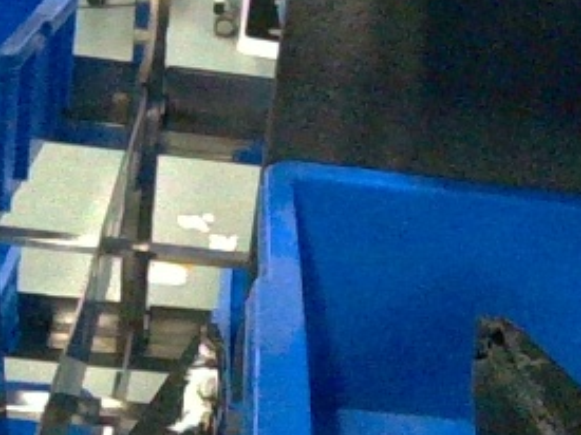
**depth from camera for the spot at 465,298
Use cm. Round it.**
51 cm

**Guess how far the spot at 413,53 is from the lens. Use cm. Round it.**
46 cm

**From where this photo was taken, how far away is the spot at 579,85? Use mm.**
471 mm

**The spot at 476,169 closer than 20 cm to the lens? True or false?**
false

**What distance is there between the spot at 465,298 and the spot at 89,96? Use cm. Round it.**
57 cm

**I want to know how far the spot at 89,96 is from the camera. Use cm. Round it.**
95 cm

